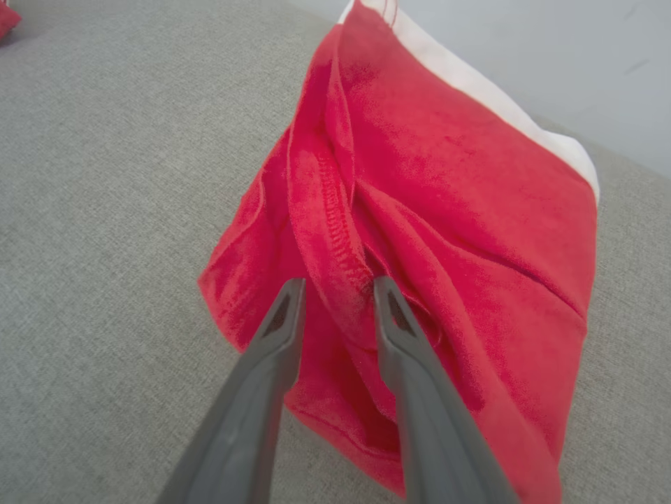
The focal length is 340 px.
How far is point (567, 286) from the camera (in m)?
0.145
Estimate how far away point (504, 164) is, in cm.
14.8
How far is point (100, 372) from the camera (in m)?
0.150
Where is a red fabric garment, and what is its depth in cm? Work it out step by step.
Position in the image: (408, 190)
Edge pixels: (269, 157), (574, 384)
Span in pixels = √((574 − 269)² + (384 − 157)²) = 380 px
True span ≈ 15.6 cm
Depth = focal length × true span ÷ span in pixels = 340 × 15.6 ÷ 380 = 14.0 cm
